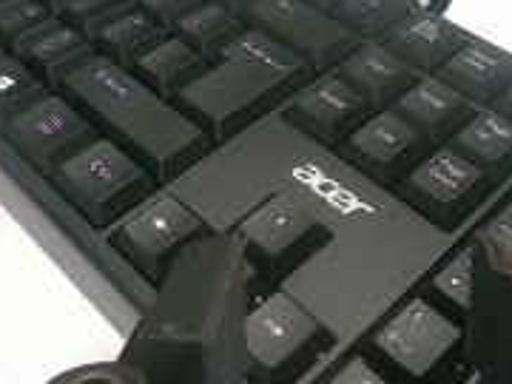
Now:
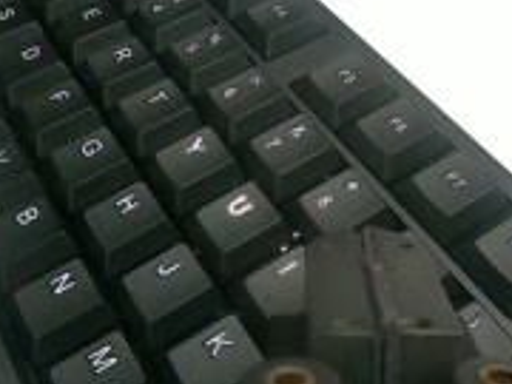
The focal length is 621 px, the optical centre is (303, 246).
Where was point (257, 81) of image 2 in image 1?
out of view
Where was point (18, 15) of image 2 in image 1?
out of view
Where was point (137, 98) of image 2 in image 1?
out of view
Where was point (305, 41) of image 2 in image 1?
out of view
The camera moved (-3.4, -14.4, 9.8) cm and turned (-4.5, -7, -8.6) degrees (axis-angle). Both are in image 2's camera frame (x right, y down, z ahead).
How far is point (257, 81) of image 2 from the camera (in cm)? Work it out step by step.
Match in image 1: out of view, so can't triangulate
Depth by eye: about 14.6 cm
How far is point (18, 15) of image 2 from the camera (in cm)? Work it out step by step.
Match in image 1: out of view, so can't triangulate
Depth by eye: about 16.2 cm
